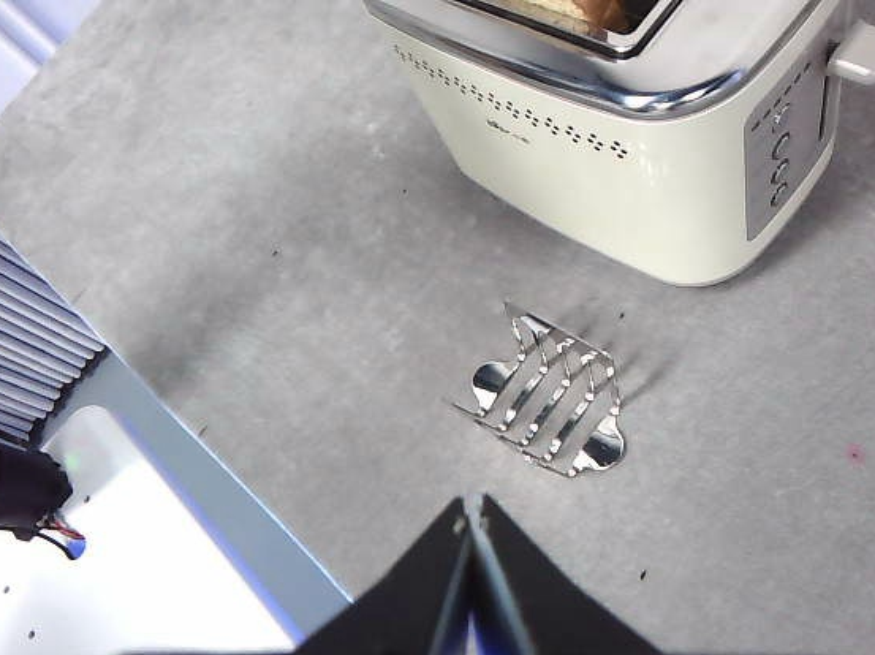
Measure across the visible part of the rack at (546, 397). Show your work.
Physical span ≈ 10.7 cm
Edge pixels: (485, 363), (624, 434)
Span in pixels = √((624 − 485)² + (434 − 363)²) = 156 px
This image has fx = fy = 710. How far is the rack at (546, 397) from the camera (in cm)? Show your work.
Depth = focal length × physical span / span in pixels = 710 × 10.7 / 156 = 48.7 cm
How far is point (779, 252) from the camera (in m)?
0.446
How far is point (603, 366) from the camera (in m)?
0.459
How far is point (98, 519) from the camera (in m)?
0.554
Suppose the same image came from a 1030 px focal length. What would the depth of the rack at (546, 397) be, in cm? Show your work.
Depth = focal length × physical span / span in pixels = 1030 × 10.7 / 156 = 70.6 cm
